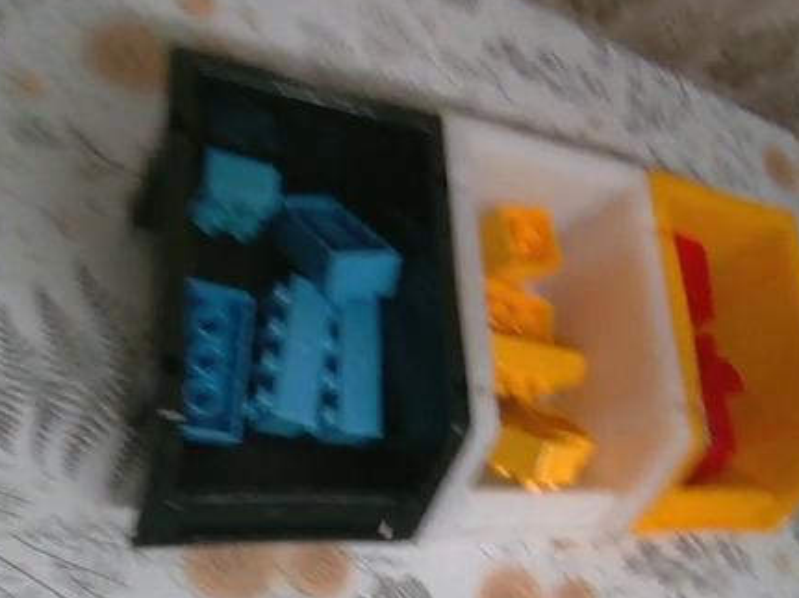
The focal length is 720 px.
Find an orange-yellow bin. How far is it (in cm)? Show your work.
Pixel: (788, 421)
Edge pixels: (740, 529), (754, 203)
Size in the image = √((754 - 740)² + (529 - 203)²) = 326 px
Physical size ≈ 18.1 cm
Distance = focal length × physical size / size in the image = 720 × 18.1 / 326 = 40.0 cm
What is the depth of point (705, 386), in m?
0.40
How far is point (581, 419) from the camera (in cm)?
37.7
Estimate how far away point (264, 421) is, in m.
0.30
